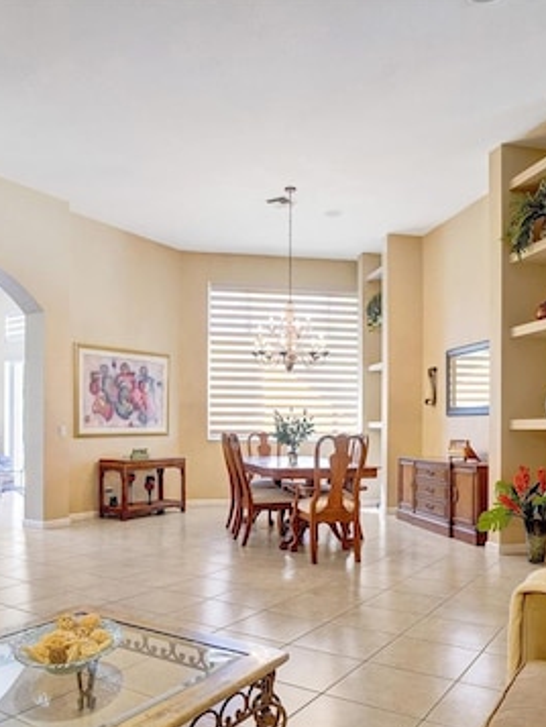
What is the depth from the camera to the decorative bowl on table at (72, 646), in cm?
173.7
